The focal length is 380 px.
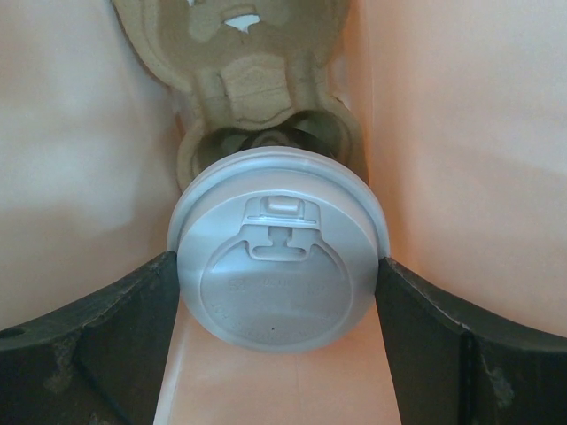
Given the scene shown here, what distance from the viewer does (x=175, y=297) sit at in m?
0.140

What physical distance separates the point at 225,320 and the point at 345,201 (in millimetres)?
66

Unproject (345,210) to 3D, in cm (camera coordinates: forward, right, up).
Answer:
(12.9, 2.1, 0.1)

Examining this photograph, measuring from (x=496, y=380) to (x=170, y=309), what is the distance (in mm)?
103

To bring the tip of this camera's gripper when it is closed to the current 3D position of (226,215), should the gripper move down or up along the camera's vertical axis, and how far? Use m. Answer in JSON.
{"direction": "up", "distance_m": 0.019}

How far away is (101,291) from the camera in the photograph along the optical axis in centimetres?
10.3

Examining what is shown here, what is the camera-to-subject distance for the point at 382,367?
17.3cm

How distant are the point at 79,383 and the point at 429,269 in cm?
13.5

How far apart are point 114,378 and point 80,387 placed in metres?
0.016

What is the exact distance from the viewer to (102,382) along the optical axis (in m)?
0.083

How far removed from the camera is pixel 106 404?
0.085 metres

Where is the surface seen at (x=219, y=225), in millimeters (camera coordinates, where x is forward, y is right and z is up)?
(131, -22, -4)

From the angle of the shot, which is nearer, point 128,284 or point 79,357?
point 79,357

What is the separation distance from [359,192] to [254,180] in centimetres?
3.7

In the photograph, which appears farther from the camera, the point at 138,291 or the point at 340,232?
the point at 340,232

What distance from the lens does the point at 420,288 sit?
0.349 feet

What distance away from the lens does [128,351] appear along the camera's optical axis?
9.7 centimetres

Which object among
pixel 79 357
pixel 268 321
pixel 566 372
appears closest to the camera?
pixel 566 372

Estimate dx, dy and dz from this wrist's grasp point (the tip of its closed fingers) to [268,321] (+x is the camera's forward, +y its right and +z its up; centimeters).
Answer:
(0.1, -0.3, -2.3)

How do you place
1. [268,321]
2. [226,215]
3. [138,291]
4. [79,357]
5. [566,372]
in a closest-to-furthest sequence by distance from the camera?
[566,372], [79,357], [138,291], [226,215], [268,321]

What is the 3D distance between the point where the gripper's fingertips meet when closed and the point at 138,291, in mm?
58

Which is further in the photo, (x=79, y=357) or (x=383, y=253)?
(x=383, y=253)

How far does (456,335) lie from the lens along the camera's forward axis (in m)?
0.078

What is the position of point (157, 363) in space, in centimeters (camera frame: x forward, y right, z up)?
(11.9, -4.0, -4.8)

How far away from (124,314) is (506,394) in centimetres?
8.3

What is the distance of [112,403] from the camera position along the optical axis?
8.9cm

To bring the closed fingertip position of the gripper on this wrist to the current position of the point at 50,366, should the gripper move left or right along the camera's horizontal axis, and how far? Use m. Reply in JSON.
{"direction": "left", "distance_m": 0.038}
